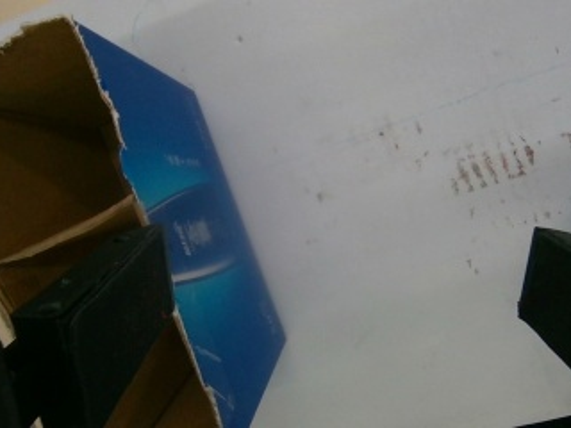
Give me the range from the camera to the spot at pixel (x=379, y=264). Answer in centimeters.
Approx. 34.6 centimeters
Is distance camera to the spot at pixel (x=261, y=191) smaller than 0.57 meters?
Yes
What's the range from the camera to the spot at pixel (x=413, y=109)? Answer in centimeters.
Approx. 32.5 centimeters
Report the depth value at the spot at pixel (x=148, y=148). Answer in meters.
Approx. 0.228 meters
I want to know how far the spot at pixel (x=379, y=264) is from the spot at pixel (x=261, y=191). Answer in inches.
Approx. 4.9 inches
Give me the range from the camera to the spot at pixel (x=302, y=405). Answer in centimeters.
Approx. 37.5 centimeters
